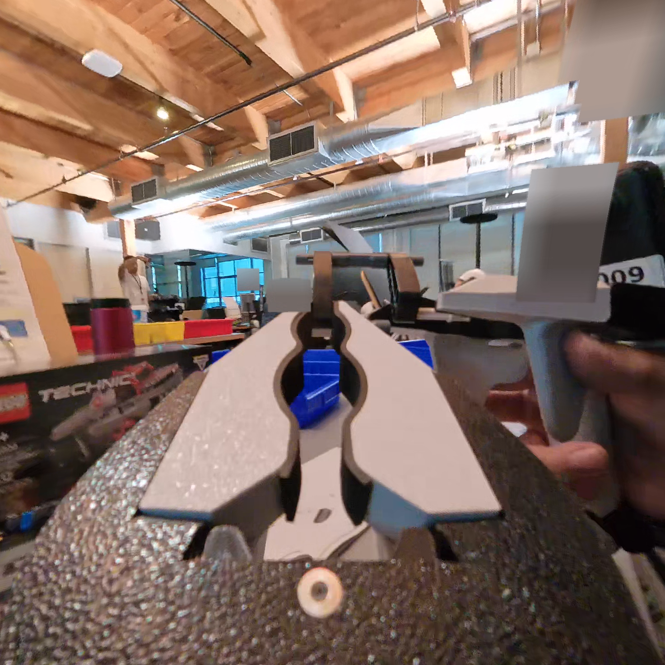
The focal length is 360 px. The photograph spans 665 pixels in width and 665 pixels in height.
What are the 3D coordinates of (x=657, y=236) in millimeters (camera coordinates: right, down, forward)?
(168, -49, 196)

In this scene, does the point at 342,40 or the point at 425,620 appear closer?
the point at 425,620

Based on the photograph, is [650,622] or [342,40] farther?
[342,40]

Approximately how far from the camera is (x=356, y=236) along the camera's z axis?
4.932ft

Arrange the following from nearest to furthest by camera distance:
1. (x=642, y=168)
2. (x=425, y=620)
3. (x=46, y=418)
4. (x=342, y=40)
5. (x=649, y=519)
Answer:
(x=425, y=620) → (x=649, y=519) → (x=642, y=168) → (x=46, y=418) → (x=342, y=40)

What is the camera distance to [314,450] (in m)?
0.472

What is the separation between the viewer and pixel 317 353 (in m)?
0.752

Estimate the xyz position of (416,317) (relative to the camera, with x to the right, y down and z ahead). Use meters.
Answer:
(0.036, -0.006, 0.159)

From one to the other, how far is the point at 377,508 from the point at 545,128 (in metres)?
5.888

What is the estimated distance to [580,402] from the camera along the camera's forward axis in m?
0.142

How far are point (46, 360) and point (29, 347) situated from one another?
0.088 ft

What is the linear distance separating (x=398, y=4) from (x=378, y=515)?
165.61 inches

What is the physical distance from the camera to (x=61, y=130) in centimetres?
489.3

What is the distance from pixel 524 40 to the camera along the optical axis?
349.5cm

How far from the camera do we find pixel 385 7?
3198 millimetres

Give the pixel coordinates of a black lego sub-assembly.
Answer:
(358, 280)

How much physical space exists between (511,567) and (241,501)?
0.045 m

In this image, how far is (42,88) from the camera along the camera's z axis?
145.83 inches
